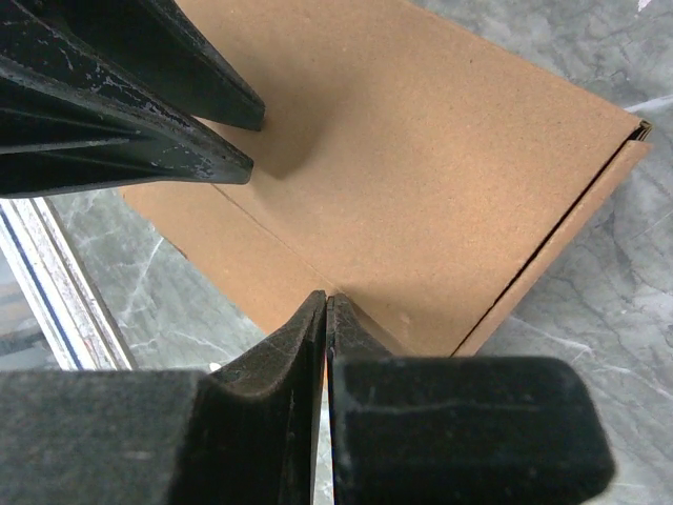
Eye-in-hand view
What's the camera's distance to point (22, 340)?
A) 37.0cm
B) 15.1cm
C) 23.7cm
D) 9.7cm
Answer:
A) 37.0cm
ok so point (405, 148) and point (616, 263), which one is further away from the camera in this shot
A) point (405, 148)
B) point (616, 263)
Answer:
B) point (616, 263)
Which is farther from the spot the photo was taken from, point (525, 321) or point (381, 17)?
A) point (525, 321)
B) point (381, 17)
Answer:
A) point (525, 321)
